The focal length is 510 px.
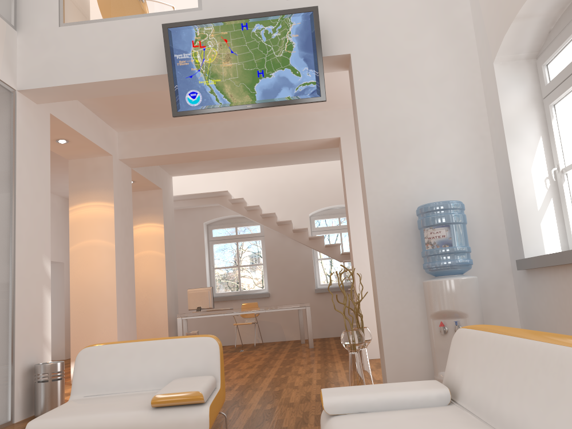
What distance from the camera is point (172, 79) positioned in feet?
14.9

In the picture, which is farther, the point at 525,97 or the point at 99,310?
the point at 99,310

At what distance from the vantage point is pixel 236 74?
4.51m

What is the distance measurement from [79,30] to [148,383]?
348 cm

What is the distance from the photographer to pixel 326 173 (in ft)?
36.1

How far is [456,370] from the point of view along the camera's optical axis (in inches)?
87.7

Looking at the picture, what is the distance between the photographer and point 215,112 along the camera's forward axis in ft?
14.9

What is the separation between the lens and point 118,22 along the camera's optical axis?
15.8 feet

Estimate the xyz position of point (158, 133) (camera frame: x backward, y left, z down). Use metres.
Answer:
(-7.22, 1.82, -1.16)

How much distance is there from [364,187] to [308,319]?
4606 millimetres

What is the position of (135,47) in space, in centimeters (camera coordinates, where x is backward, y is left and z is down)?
(-477, 142, -157)

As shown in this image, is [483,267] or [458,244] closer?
[458,244]

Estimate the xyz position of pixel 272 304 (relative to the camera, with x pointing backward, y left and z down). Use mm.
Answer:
(-10636, 288, 1882)

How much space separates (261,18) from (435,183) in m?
2.09

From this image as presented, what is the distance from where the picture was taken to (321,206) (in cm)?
1089

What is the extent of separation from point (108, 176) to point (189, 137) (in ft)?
4.05

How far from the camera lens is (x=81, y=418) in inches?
99.8

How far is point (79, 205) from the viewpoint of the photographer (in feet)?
22.7

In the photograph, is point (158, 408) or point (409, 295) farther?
point (409, 295)

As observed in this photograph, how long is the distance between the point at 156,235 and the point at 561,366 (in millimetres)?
8280

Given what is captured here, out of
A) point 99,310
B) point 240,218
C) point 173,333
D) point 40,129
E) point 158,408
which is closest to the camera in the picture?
point 158,408

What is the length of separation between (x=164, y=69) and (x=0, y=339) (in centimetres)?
275

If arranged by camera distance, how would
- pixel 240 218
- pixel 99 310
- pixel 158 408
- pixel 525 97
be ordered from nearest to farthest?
pixel 158 408 → pixel 525 97 → pixel 99 310 → pixel 240 218
